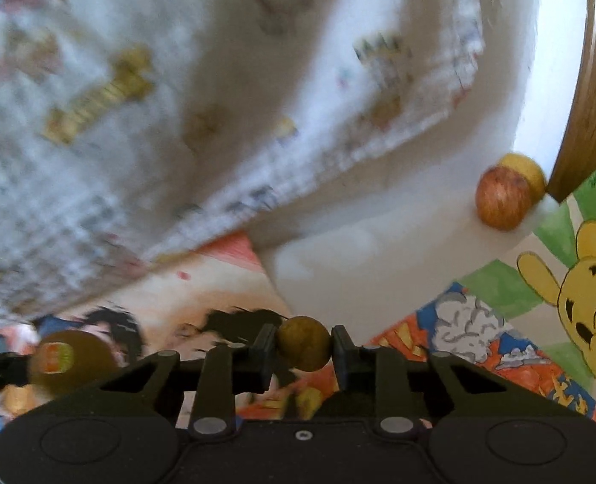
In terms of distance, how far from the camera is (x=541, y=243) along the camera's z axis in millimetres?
259

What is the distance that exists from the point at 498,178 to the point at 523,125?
13.2 cm

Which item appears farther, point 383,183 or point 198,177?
point 383,183

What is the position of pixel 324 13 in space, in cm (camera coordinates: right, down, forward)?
(1.6, -14.2, 16.0)

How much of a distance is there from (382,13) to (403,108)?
77 millimetres

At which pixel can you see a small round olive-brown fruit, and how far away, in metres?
(303,344), 0.117 metres

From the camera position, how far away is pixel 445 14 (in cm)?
17.3

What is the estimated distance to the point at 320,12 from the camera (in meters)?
0.159

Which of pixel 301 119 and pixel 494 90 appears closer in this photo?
pixel 301 119

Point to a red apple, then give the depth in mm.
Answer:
(502, 198), 265 mm

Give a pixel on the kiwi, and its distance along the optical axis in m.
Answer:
(68, 360), 0.128 m

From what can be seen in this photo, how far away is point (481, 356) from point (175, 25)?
0.273 meters

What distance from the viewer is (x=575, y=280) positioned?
0.225 meters

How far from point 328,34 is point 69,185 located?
178 mm

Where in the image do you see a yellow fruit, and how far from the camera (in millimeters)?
(524,168), 290 millimeters

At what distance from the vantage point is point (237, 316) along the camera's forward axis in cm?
22.9

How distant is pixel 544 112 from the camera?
0.278m

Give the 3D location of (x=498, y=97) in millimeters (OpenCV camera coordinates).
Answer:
(224, -167, 282)

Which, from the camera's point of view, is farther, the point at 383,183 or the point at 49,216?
the point at 383,183

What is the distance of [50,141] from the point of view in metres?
0.127

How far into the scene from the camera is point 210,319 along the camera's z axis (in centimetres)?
22.7
